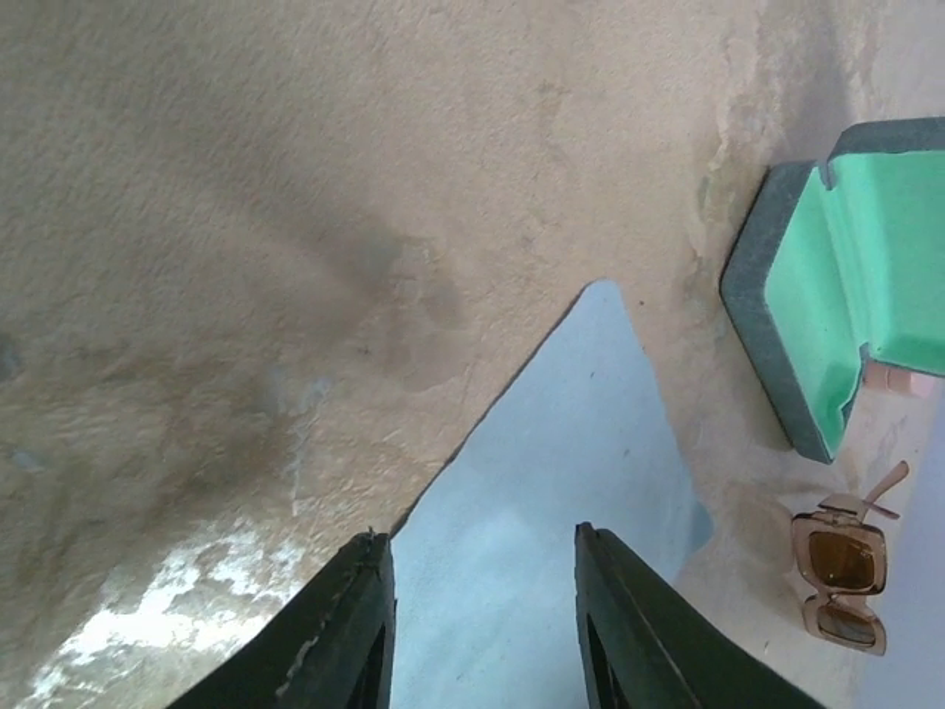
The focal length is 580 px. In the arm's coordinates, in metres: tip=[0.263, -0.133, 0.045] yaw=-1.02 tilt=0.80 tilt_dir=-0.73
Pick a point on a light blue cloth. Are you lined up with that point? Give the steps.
Light blue cloth: at (576, 443)
Where the gripper would land if it went straight down: (364, 492)
Error right in the picture ~ 0.071 m
Error up in the picture ~ -0.010 m, after correcting for the viewing angle (in raw pixels, the point is above the landing spot)
Picture right, in the arm's axes = (cos(yaw), sin(yaw)) = (cos(-1.02), sin(-1.02)) = (0.523, -0.852)
Picture up, in the arm's axes = (-sin(yaw), cos(yaw)) = (0.852, 0.523)
Move = error right * picture right + error up * picture up = 0.071 * (0.523, -0.852) + (-0.010) * (0.852, 0.523) = (0.029, -0.066) m
New position = tip + move = (0.263, -0.133) + (0.029, -0.066) = (0.292, -0.199) m
Length of the move = sqrt(0.029**2 + (-0.066)**2) = 0.072 m
Lined up (within 0.02 m)? 0.072 >= 0.02, so no
